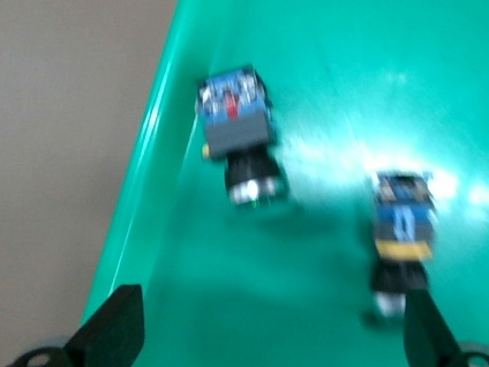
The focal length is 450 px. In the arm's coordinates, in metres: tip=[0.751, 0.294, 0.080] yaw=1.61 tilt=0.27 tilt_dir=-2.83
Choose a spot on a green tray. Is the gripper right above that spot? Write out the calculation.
Green tray: pixel (467, 34)
Going straight down, the gripper lands at: (297, 268)
Gap right in the picture ≈ 0.098 m
Gap up in the picture ≈ 0.128 m
Picture right, in the arm's axes = (cos(yaw), sin(yaw)) = (cos(1.61), sin(1.61)) = (-0.039, 0.999)
Picture up, in the arm's axes = (-sin(yaw), cos(yaw)) = (-0.999, -0.039)
Move = gap right × picture right + gap up × picture up = 0.098 × (-0.039, 0.999) + 0.128 × (-0.999, -0.039) = (-0.132, 0.093) m
Target = tip + move = (0.751, 0.294) + (-0.132, 0.093) = (0.619, 0.387) m
Distance to move = √((-0.132)² + 0.093²) = 0.161 m
Lined up (within 0.02 m)? 0.161 ≥ 0.02, so no
